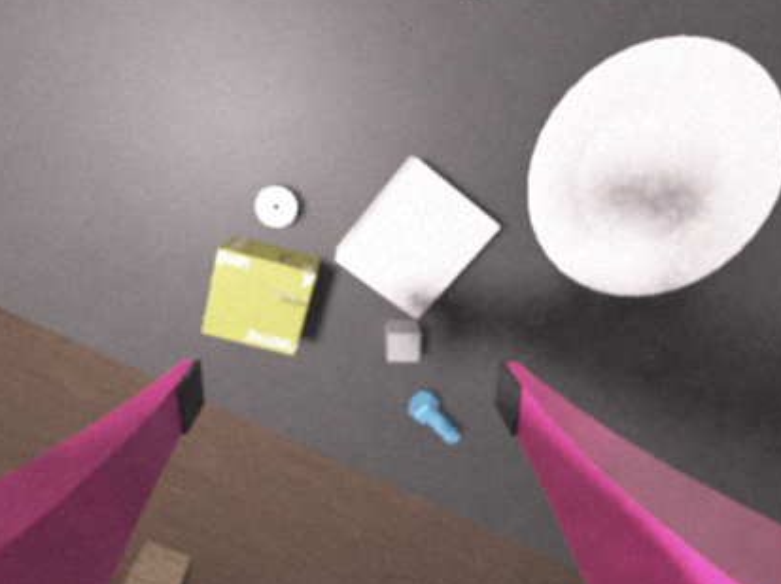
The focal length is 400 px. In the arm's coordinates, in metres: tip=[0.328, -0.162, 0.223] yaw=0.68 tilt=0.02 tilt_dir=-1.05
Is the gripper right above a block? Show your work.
Block: pixel (401, 341)
Spot straight below the gripper: (351, 224)
Error right in the picture: about 0.043 m
Error up in the picture: about -0.095 m
Picture right, in the arm's axes = (cos(yaw), sin(yaw)) = (cos(0.68), sin(0.68)) = (0.778, 0.629)
Picture up, in the arm's axes = (-sin(yaw), cos(yaw)) = (-0.629, 0.778)
Move = error right * picture right + error up * picture up = 0.043 * (0.778, 0.629) + (-0.095) * (-0.629, 0.778) = (0.093, -0.047) m
Target = tip + move = (0.328, -0.162) + (0.093, -0.047) = (0.421, -0.209) m
Distance to move = sqrt(0.093^2 + (-0.047)^2) = 0.104 m
Lined up (within 0.02 m)? 0.104 >= 0.02, so no
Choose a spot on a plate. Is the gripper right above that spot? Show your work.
Plate: pixel (659, 165)
Spot straight below the gripper: (351, 224)
Error right in the picture: about 0.248 m
Error up in the picture: about 0.052 m
Picture right, in the arm's axes = (cos(yaw), sin(yaw)) = (cos(0.68), sin(0.68)) = (0.778, 0.629)
Picture up, in the arm's axes = (-sin(yaw), cos(yaw)) = (-0.629, 0.778)
Move = error right * picture right + error up * picture up = 0.248 * (0.778, 0.629) + 0.052 * (-0.629, 0.778) = (0.160, 0.196) m
Target = tip + move = (0.328, -0.162) + (0.160, 0.196) = (0.488, 0.034) m
Distance to move = sqrt(0.160^2 + 0.196^2) = 0.253 m
Lined up (within 0.02 m)? 0.253 >= 0.02, so no
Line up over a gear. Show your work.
Gear: pixel (271, 208)
Spot straight below the gripper: (351, 224)
Error right in the picture: about -0.065 m
Error up in the picture: about 0.017 m
Picture right, in the arm's axes = (cos(yaw), sin(yaw)) = (cos(0.68), sin(0.68)) = (0.778, 0.629)
Picture up, in the arm's axes = (-sin(yaw), cos(yaw)) = (-0.629, 0.778)
Move = error right * picture right + error up * picture up = -0.065 * (0.778, 0.629) + 0.017 * (-0.629, 0.778) = (-0.061, -0.028) m
Target = tip + move = (0.328, -0.162) + (-0.061, -0.028) = (0.267, -0.190) m
Distance to move = sqrt((-0.061)^2 + (-0.028)^2) = 0.067 m
Lined up already (within 0.02 m)? 0.067 >= 0.02, so no
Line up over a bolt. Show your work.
Bolt: pixel (428, 411)
Spot straight below the gripper: (351, 224)
Error right in the picture: about 0.070 m
Error up in the picture: about -0.166 m
Picture right, in the arm's axes = (cos(yaw), sin(yaw)) = (cos(0.68), sin(0.68)) = (0.778, 0.629)
Picture up, in the arm's axes = (-sin(yaw), cos(yaw)) = (-0.629, 0.778)
Move = error right * picture right + error up * picture up = 0.070 * (0.778, 0.629) + (-0.166) * (-0.629, 0.778) = (0.159, -0.085) m
Target = tip + move = (0.328, -0.162) + (0.159, -0.085) = (0.487, -0.247) m
Distance to move = sqrt(0.159^2 + (-0.085)^2) = 0.180 m
Lined up already (within 0.02 m)? 0.180 >= 0.02, so no
